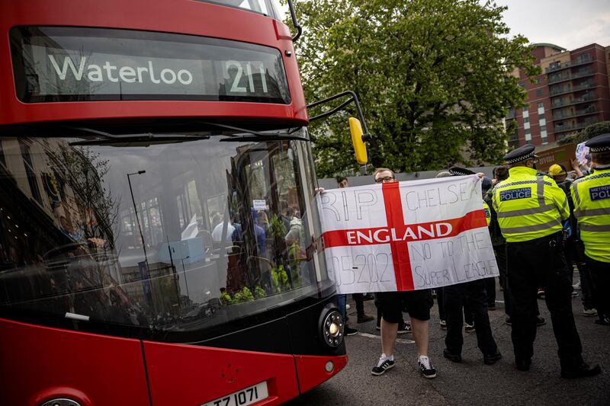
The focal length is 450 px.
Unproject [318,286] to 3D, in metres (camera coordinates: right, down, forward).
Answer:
(0.11, 0.69, 3.70)

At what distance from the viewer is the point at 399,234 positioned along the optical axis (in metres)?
4.65

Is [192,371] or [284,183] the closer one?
[192,371]

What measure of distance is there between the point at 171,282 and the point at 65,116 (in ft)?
4.13

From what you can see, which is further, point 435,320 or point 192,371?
point 435,320

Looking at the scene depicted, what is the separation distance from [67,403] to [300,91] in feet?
9.30

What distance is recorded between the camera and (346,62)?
16.9 metres

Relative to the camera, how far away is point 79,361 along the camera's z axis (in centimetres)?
270

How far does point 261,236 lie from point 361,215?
1599mm

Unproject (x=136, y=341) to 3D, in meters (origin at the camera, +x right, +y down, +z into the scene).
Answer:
(-1.07, 0.88, 2.83)

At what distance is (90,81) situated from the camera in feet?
9.78

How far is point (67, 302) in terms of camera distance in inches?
109

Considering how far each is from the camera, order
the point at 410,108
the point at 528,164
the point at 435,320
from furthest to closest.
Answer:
the point at 410,108
the point at 435,320
the point at 528,164

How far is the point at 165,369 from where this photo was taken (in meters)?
2.90

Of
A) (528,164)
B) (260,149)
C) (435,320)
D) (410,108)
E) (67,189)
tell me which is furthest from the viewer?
(410,108)

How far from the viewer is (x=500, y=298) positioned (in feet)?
25.7

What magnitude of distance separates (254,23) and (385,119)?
1385 cm

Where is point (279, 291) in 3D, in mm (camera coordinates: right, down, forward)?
(-196, 678, 3441)

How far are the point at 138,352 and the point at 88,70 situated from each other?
1873 mm

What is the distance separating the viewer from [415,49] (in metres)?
17.7

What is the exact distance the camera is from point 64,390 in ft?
8.68

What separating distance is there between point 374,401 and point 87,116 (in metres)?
3.30
